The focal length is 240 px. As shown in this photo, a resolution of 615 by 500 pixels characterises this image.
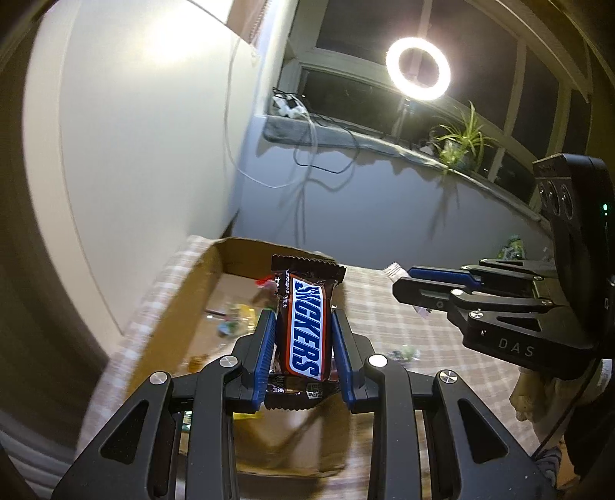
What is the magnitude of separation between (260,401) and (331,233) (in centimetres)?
77.6

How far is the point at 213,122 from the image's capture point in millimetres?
377

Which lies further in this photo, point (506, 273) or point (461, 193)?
point (461, 193)

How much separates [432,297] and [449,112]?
5.304ft

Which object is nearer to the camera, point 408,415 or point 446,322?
point 408,415

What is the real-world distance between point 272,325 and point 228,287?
0.723 feet

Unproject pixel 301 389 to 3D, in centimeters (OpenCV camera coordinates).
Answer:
(-0.1, 6.2, 9.8)

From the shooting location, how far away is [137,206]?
229 millimetres

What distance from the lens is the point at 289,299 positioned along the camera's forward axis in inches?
4.58

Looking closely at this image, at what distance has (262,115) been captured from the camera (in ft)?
2.082

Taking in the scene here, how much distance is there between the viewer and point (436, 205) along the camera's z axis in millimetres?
740

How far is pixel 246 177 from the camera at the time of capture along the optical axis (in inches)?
28.76

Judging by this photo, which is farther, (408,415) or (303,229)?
(303,229)

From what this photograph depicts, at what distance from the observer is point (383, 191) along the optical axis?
0.732 m

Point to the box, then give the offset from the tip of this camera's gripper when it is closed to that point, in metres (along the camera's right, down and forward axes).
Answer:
(181, 308), offset (-0.125, 0.019, 0.086)

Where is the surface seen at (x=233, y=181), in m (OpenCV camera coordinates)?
(-0.197, -0.209, 0.624)

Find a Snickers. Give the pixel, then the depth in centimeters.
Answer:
[306, 331], 10.7 centimeters

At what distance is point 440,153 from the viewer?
0.633 metres

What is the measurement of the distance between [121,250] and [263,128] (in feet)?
1.862
